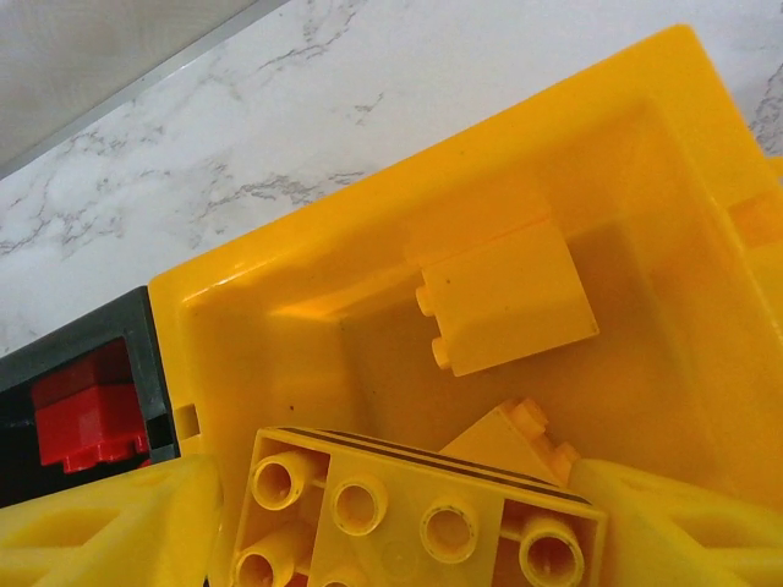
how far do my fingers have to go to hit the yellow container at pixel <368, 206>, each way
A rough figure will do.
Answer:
Left 0 in, up 2 in, forward 1 in.
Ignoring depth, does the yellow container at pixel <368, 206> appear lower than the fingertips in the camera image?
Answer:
No.
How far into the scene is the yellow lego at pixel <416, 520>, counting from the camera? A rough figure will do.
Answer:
Approximately 3 in.
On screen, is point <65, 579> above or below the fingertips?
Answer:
Below.
